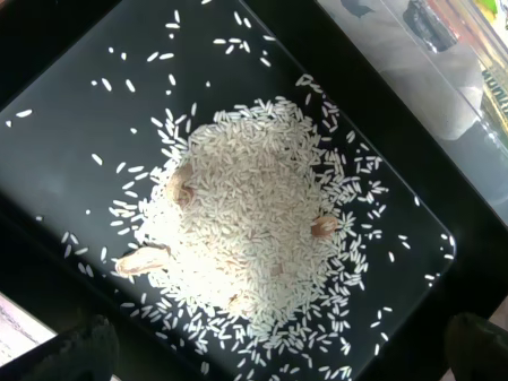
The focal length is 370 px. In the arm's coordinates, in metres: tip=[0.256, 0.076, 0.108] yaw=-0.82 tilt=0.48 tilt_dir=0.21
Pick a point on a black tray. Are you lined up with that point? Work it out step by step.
Black tray: pixel (410, 363)
Going straight down, the gripper lands at: (224, 254)
Gap right in the image ≈ 0.111 m
Gap up in the image ≈ -0.068 m
Image right, in the arm's axes = (cos(yaw), sin(yaw)) = (cos(-0.82), sin(-0.82)) = (0.682, -0.731)
Image up, in the arm's axes = (-sin(yaw), cos(yaw)) = (0.731, 0.682)
Move = gap right × image right + gap up × image up = 0.111 × (0.682, -0.731) + (-0.068) × (0.731, 0.682) = (0.026, -0.128) m
New position = tip + move = (0.256, 0.076) + (0.026, -0.128) = (0.282, -0.052) m
Length of the move = √(0.026² + (-0.128)²) = 0.131 m
Lined up (within 0.02 m)? 0.131 ≥ 0.02, so no
